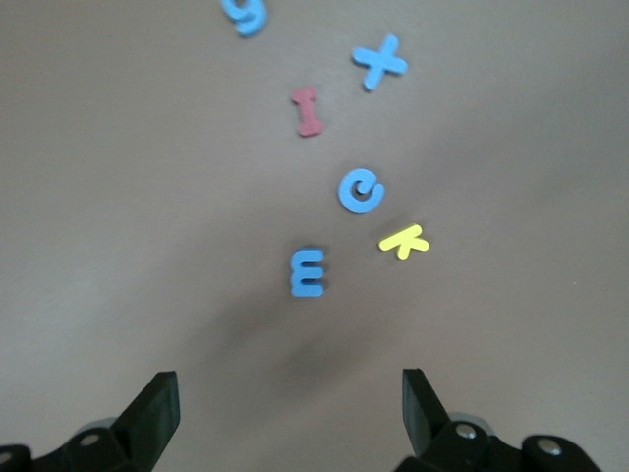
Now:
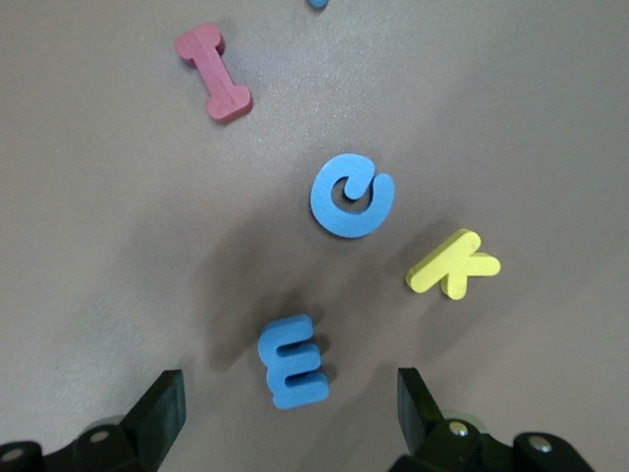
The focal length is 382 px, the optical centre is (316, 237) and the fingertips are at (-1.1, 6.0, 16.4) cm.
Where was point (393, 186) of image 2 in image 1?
[383, 191]
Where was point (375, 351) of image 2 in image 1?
[352, 278]
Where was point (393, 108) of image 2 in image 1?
[393, 150]
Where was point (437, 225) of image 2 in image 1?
[402, 218]
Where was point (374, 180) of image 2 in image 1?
[374, 186]
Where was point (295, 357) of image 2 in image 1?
[309, 269]
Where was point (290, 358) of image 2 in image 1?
[307, 269]
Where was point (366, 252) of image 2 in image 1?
[361, 222]
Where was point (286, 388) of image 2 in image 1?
[300, 285]
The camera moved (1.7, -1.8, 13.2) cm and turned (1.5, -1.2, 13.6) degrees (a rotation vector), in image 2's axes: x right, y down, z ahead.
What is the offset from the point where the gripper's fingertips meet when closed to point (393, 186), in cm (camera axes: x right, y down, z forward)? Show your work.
In image 1: (383, 191)
Lens distortion: small, but the point shifts too little to triangulate reliably
Depth ≈ 14.7 cm
Right of the camera = (x − centre x) × depth / focal length = (393 − 316) × 14.7 / 382 = 3.0 cm
Down from the camera = (y − centre y) × depth / focal length = (186 − 237) × 14.7 / 382 = -2.0 cm
From the fingertips = (right, down, depth) − fingertips = (3.0, -2.0, 14.7) − (-1.1, 6.0, 16.4) = (4.1, -8.0, -1.7) cm
If I closed now, would that point be between the fingertips? no
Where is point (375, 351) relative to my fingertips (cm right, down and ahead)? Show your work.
In image 1: (352, 278)
Lens distortion: small
With the camera's turn undone = (352, 278) rotated by (-1.5, 1.2, -13.6) degrees = (370, 278)
Parallax in y = 278 − 351 = -73 px
Pixels from centre = 278 − 237 = 41 px
Depth = (focal length × move down − pixels from centre × move ahead) / parallax = (382 × (-1.8) − 41 × 13.2) / (-73) = (-687.6 − 541.2) / (-73) = -1228.8 / (-73) = 16.8 cm
Right of the camera = (x − centre x) × depth / focal length = (375 − 316) × 16.8 / 382 = 2.6 cm
Down from the camera = (y − centre y) × depth / focal length = (351 − 237) × 16.8 / 382 = 5.0 cm
From the fingertips = (right, down, depth) − fingertips = (2.6, 5.0, 16.8) − (-1.1, 6.0, 16.4) = (3.7, -1.0, 0.4) cm
If I closed now, would that point be between the fingertips? maybe
